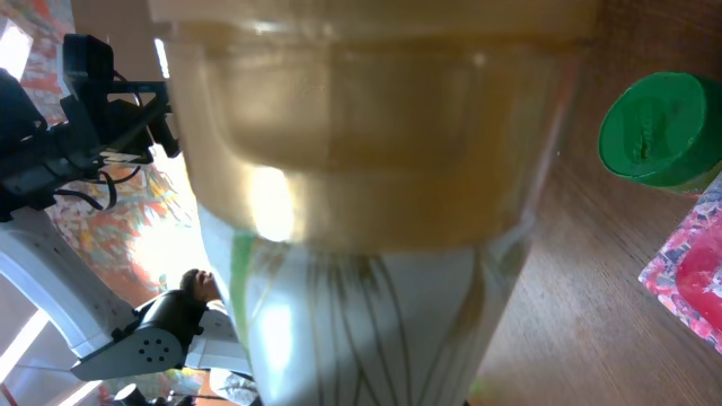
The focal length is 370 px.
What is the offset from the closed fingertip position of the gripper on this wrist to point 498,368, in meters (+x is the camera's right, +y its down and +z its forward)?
(0.166, 0.162, 0.336)

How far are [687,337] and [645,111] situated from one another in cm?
16.0

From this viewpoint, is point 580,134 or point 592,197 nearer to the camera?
point 592,197

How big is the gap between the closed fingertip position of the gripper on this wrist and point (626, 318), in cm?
30.1

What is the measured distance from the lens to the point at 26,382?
237.8cm

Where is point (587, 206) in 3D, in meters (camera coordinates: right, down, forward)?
(0.224, 0.005, 0.356)

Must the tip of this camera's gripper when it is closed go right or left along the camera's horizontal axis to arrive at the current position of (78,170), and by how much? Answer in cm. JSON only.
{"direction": "left", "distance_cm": 29.8}

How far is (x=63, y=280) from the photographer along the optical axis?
0.420 meters

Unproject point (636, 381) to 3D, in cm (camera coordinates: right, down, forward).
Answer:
(21.2, 13.7, 27.6)

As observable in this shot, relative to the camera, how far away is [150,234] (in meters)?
2.924

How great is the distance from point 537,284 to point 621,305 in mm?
101

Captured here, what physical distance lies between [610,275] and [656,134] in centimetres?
15.1

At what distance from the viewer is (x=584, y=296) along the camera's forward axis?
0.337 meters

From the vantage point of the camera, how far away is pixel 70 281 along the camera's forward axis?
0.424 metres

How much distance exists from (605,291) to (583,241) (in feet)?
0.172

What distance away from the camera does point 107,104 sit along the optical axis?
36.4 centimetres

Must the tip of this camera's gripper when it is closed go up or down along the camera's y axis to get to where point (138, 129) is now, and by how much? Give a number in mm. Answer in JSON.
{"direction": "up", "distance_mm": 111}

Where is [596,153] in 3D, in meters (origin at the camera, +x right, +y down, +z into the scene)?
(0.236, -0.047, 0.359)

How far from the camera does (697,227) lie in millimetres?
208

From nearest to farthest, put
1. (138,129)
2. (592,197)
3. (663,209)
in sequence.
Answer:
(663,209)
(592,197)
(138,129)

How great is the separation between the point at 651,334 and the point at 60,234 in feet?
1.994

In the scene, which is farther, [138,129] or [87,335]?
[87,335]

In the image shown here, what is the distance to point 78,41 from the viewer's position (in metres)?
0.361

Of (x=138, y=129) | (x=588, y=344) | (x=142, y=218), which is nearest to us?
(x=588, y=344)

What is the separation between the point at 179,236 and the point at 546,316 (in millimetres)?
3033

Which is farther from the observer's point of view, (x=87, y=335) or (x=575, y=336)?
(x=87, y=335)

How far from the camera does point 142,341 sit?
1.416ft
